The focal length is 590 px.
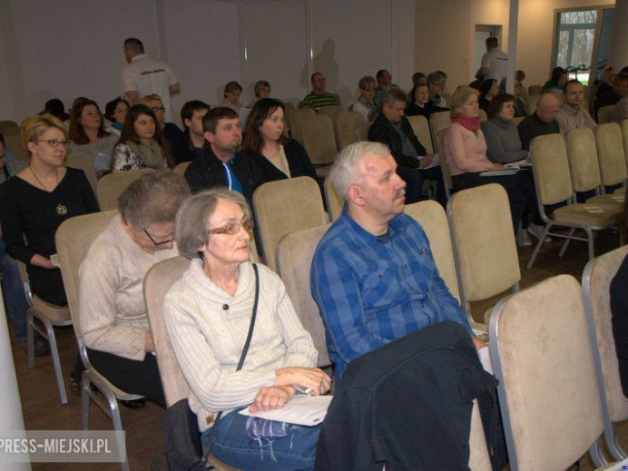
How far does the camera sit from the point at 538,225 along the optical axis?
212 inches

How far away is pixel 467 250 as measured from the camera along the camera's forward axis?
8.51 feet

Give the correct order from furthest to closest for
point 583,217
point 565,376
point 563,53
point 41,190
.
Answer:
1. point 563,53
2. point 583,217
3. point 41,190
4. point 565,376

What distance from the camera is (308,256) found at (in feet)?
7.04

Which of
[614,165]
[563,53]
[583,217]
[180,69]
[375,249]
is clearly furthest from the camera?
[563,53]

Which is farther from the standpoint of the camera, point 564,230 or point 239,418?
point 564,230

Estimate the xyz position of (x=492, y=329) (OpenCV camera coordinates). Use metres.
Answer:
(0.42, 0.22, 1.40)

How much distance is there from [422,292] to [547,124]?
413 centimetres

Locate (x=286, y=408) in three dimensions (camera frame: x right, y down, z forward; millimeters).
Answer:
(-73, 455, 1558)

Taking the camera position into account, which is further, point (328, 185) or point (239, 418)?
point (328, 185)

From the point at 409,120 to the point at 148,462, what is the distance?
4.80 m

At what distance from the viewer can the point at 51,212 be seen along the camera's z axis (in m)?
3.04

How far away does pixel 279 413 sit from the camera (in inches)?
60.9

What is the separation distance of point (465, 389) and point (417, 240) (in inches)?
39.1

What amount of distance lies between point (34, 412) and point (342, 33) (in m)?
9.57

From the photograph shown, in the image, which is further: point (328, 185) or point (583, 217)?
point (583, 217)

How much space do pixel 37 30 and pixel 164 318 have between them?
7.56m

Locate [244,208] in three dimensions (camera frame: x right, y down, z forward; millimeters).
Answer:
(-215, -84, 1841)

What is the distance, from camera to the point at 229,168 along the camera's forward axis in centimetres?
356

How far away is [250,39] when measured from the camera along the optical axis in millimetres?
10818

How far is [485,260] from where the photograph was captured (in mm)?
2639

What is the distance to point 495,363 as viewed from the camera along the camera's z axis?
141cm

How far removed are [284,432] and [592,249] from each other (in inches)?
123
